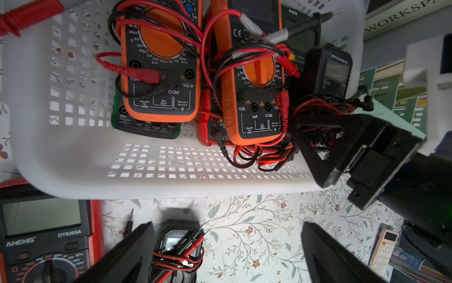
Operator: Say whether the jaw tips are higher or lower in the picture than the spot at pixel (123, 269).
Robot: higher
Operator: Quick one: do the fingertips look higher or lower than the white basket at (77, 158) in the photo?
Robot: lower
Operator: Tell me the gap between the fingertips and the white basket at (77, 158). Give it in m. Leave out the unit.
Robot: 0.139
